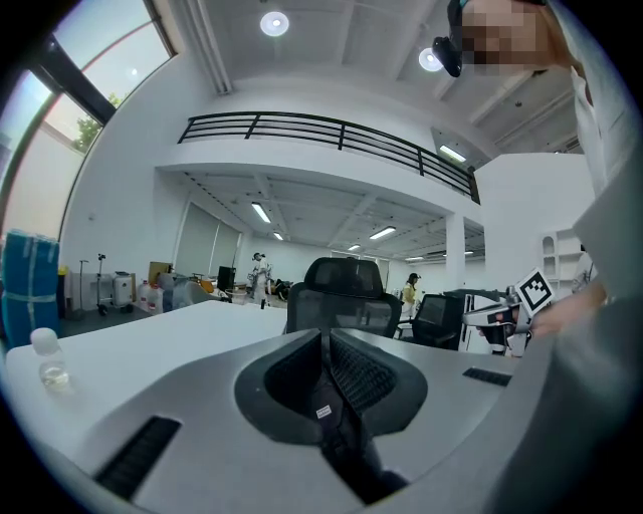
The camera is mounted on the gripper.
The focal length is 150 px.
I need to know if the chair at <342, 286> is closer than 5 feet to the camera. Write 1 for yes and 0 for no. 1
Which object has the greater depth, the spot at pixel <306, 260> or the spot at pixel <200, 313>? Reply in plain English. As for the spot at pixel <306, 260> and the spot at pixel <200, 313>, the farther away is the spot at pixel <306, 260>.
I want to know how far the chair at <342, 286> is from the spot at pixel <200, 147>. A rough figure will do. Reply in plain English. In the real scene, the chair at <342, 286> and the spot at pixel <200, 147> are separated by 9 feet, point to point.
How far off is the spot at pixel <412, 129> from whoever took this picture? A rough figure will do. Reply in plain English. The distance between the camera and the spot at pixel <412, 129> comes out to 8 feet.
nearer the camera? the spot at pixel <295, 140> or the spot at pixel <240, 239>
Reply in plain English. Between the spot at pixel <295, 140> and the spot at pixel <240, 239>, the lens is nearest to the spot at pixel <295, 140>.
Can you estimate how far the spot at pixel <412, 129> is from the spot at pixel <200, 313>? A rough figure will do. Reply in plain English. Going straight from the spot at pixel <200, 313> to the spot at pixel <412, 129> covers 15 feet.
